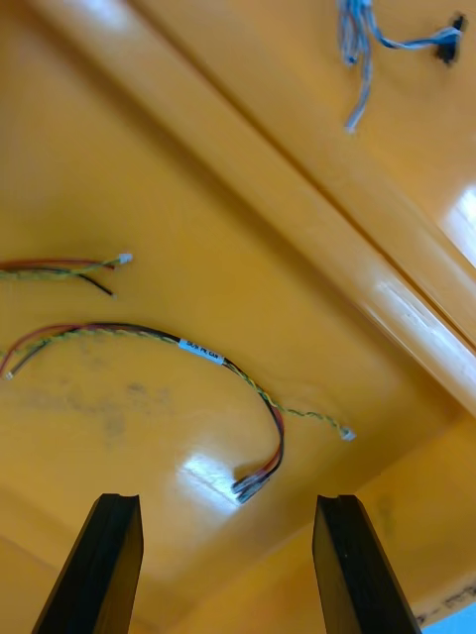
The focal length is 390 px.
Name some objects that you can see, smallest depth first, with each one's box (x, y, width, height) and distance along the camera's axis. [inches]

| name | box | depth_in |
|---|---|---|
| blue white cable | [337, 0, 125, 133] | 5.7 |
| red black yellow wire harness | [0, 322, 354, 181] | 7.9 |

